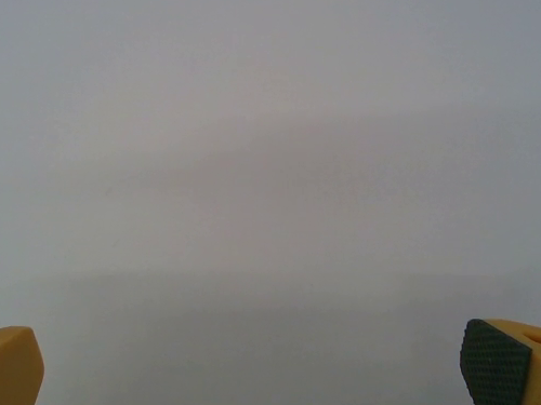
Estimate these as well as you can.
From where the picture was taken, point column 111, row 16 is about 9.1 in away.
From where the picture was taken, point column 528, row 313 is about 5.2 in away.
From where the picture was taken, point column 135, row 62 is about 8.2 in away.
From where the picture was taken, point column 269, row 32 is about 8.5 in away.
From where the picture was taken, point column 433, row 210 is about 6.0 in away.
